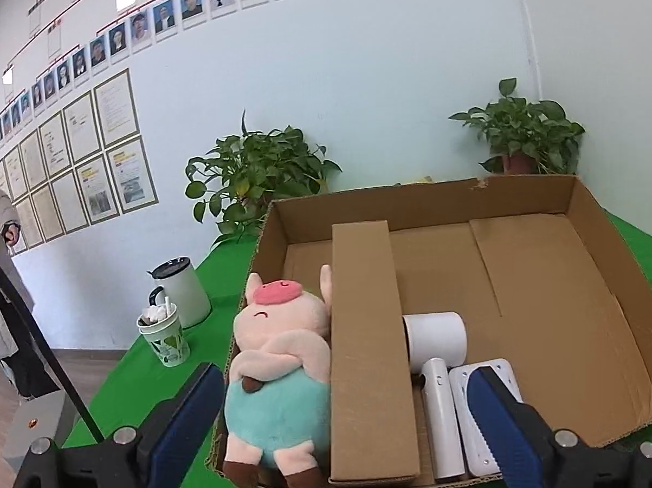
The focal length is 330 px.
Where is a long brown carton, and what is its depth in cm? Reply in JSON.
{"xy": [369, 354], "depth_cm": 24.0}
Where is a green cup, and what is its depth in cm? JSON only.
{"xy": [166, 338], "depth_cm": 40.8}
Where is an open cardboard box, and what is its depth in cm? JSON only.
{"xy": [629, 289], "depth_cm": 27.2}
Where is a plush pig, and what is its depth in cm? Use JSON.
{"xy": [277, 365], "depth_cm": 22.7}
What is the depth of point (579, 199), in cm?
36.6
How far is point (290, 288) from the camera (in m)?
0.276
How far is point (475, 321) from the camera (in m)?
0.329
